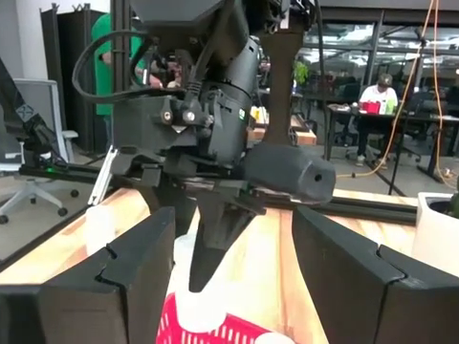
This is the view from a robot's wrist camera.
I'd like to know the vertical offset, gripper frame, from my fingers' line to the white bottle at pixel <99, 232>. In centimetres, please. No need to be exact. down 19 cm
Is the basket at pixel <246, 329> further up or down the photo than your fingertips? down
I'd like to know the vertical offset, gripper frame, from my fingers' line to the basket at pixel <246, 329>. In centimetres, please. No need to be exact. down 16 cm
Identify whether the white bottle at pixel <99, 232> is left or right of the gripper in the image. left
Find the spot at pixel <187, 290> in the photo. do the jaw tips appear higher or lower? higher
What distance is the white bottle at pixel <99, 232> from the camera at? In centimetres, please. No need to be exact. 45 cm
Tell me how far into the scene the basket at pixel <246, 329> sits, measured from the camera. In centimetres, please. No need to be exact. 26 cm
